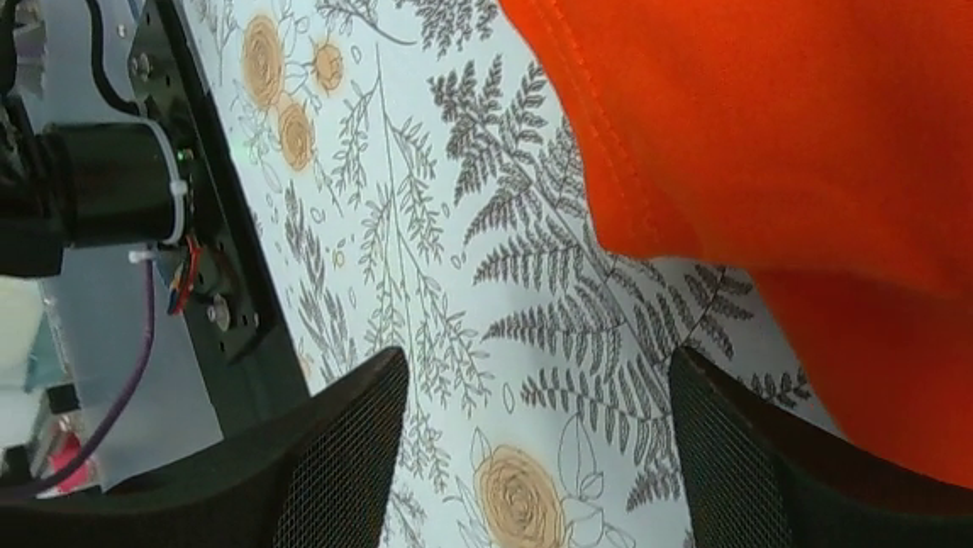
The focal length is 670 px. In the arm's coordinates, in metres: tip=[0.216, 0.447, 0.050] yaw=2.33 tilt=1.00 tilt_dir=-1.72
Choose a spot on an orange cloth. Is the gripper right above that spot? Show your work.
Orange cloth: at (816, 63)
Spot straight below the gripper: (622, 337)
Offset right in the picture ≈ 0.057 m
Offset up in the picture ≈ 0.059 m
Picture right, in the arm's axes = (cos(yaw), sin(yaw)) = (cos(2.33), sin(2.33)) = (-0.688, 0.725)
Picture up, in the arm's axes = (-sin(yaw), cos(yaw)) = (-0.725, -0.688)
Move = offset right × picture right + offset up × picture up = 0.057 × (-0.688, 0.725) + 0.059 × (-0.725, -0.688) = (-0.082, 0.001) m
Target = tip + move = (0.216, 0.447) + (-0.082, 0.001) = (0.134, 0.448) m
Length of the move = √((-0.082)² + 0.001²) = 0.082 m
Lined up (within 0.02 m)? 0.082 ≥ 0.02, so no
